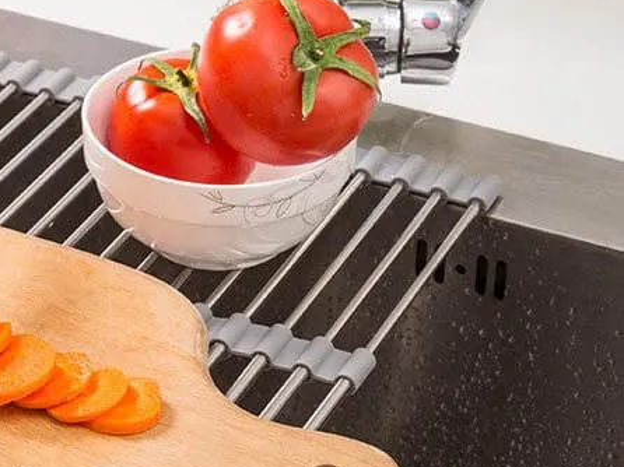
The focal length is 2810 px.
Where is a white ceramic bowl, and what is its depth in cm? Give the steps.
Location: (209, 206)
Opposite edges: (86, 158), (315, 225)
Span in pixels = sqrt((315 - 86)**2 + (225 - 158)**2) = 239 px
True span ~ 11.0 cm
Distance from the camera = focal length * true span / span in pixels = 2810 * 11.0 / 239 = 129.3 cm
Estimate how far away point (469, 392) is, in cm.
139.6
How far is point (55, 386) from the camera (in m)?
1.20
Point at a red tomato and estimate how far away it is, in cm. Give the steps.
Location: (279, 80)
Opposite edges: (210, 27), (363, 126)
Span in pixels = sqrt((363 - 210)**2 + (126 - 27)**2) = 182 px
True span ~ 8.1 cm
Distance from the camera = focal length * true span / span in pixels = 2810 * 8.1 / 182 = 125.1 cm
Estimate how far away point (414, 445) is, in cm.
141.6
